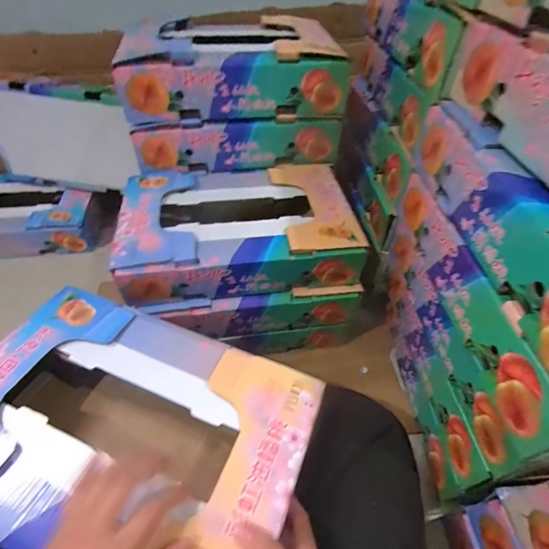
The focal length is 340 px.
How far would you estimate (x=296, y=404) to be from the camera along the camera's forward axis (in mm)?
387

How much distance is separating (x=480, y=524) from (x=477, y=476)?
0.191ft

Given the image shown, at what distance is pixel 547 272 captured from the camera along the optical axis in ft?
0.994

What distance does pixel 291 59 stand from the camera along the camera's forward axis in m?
0.570

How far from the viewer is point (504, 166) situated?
0.360 metres

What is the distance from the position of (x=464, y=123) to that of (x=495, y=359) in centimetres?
28.0

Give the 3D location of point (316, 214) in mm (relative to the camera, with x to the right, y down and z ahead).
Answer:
(74, -106, 600)

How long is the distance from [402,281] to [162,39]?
62.3 centimetres

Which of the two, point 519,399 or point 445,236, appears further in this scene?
point 445,236

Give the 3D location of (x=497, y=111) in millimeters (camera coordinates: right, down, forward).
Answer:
(250, -183, 385)

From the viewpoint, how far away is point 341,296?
623 millimetres

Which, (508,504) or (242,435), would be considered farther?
(508,504)

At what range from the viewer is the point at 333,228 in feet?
1.875

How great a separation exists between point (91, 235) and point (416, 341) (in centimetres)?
81.3

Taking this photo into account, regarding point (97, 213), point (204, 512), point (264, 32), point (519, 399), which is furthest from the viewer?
point (97, 213)

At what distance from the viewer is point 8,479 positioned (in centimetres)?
33.0

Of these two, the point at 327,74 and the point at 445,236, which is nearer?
the point at 445,236

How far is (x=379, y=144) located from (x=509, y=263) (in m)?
0.421

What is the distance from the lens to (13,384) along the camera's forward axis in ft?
1.257

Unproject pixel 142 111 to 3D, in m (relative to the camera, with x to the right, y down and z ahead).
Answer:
(-0.222, -0.275, 0.577)

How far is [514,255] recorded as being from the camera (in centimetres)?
33.8

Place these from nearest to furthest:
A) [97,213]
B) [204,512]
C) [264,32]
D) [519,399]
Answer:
1. [204,512]
2. [519,399]
3. [264,32]
4. [97,213]

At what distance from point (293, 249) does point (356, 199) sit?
373 millimetres
